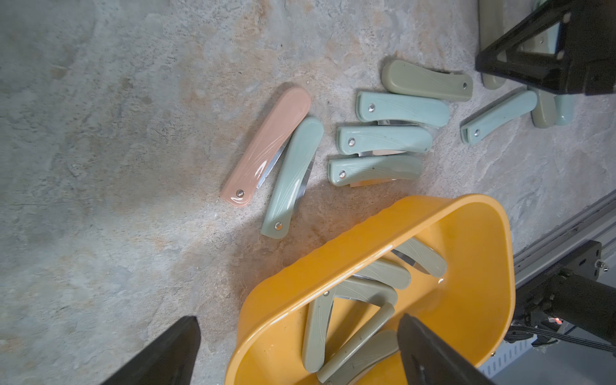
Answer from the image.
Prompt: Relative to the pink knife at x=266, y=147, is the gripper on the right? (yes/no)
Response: yes

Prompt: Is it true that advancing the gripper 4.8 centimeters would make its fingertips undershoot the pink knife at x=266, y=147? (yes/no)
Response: yes

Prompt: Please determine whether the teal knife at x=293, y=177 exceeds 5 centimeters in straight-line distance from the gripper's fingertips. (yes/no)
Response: yes

